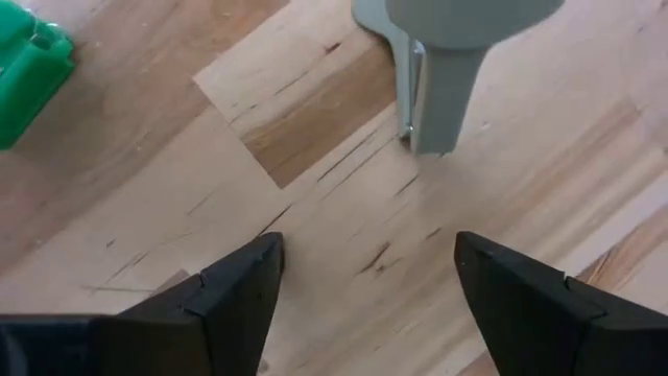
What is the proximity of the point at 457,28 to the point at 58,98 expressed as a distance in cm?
10.3

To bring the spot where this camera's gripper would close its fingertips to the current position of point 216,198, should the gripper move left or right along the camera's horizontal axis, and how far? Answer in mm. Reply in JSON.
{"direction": "left", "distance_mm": 45}

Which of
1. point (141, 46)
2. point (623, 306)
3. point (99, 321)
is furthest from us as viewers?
point (141, 46)

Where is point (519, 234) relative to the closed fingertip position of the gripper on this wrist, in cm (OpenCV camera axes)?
(5.0, -0.5, 0.1)

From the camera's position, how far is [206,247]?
10.0 cm

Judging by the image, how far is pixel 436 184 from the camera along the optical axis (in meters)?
0.11

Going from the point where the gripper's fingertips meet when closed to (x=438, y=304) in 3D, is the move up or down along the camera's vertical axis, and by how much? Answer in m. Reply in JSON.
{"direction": "down", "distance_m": 0.018}

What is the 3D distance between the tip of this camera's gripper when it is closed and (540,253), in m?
0.06

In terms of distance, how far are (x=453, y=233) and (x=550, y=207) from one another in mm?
35

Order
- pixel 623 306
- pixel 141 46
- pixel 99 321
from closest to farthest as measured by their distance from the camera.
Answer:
pixel 99 321 → pixel 623 306 → pixel 141 46

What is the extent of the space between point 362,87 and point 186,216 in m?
0.07

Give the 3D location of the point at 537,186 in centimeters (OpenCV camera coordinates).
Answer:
(6.6, -0.2, 11.0)

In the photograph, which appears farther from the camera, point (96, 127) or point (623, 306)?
point (96, 127)

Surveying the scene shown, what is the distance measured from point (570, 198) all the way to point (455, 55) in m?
0.08

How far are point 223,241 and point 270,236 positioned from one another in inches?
0.61

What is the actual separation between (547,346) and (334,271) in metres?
0.06

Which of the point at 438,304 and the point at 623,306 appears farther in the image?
the point at 438,304

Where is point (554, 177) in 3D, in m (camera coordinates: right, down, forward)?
(0.072, -0.005, 0.111)

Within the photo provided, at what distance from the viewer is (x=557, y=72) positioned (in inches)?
4.24

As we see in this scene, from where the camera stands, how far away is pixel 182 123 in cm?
9.6

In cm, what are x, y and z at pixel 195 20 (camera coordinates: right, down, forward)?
(-4.0, -4.8, 9.4)

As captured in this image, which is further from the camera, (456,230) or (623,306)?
(456,230)

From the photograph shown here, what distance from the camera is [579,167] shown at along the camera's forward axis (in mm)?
111

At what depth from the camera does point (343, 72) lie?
0.329 feet

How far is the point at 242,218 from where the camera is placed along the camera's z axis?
10.1 cm

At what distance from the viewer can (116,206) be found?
0.10m

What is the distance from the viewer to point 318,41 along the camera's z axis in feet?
0.32
